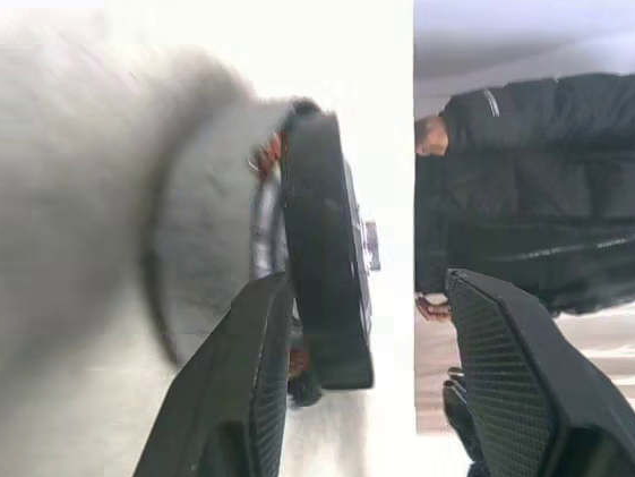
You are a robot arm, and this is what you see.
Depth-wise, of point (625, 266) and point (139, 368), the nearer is point (139, 368).
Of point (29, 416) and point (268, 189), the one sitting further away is point (268, 189).
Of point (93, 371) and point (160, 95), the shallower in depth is point (93, 371).
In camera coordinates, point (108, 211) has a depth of 9.1 cm.
